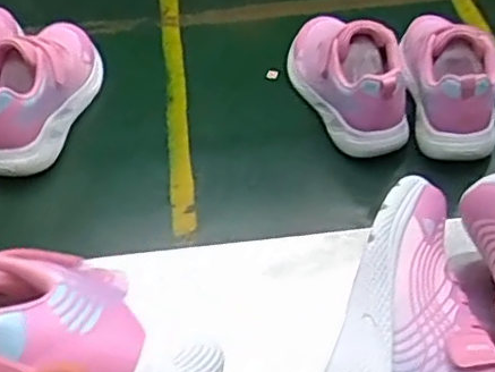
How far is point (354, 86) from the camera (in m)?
0.688
